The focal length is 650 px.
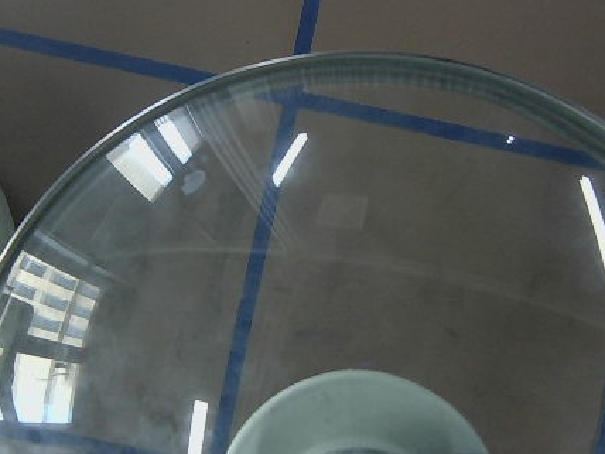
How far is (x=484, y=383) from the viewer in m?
0.406

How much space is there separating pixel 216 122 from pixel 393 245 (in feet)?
0.574

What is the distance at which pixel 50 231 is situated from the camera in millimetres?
218

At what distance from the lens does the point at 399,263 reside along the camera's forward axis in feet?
1.248

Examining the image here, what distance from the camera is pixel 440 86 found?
0.216 meters

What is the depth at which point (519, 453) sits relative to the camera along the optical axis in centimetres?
40.7

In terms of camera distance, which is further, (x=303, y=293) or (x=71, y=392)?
(x=303, y=293)

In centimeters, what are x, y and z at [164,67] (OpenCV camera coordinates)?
(-8.5, -9.9, 40.8)

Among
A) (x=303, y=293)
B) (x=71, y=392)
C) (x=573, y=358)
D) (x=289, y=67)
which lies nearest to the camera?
(x=289, y=67)

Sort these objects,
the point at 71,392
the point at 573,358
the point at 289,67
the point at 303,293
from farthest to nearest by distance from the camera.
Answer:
1. the point at 573,358
2. the point at 303,293
3. the point at 71,392
4. the point at 289,67

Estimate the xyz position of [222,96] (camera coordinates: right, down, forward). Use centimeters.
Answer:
(-2.7, -4.4, 22.2)

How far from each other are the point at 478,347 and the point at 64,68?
0.309m

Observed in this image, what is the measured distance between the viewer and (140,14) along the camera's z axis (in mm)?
408

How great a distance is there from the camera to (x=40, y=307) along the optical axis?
22.4 cm

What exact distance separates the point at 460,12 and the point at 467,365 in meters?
0.221

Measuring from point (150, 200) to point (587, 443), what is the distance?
320 mm

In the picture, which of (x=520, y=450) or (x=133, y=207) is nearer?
(x=133, y=207)

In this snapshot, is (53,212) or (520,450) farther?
(520,450)

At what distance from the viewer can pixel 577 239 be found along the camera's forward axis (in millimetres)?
378

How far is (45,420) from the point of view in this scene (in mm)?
232

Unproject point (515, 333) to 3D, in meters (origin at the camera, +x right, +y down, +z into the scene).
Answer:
(0.131, 0.066, 0.401)

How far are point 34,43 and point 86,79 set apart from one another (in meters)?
0.039

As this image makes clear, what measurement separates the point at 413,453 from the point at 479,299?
261mm
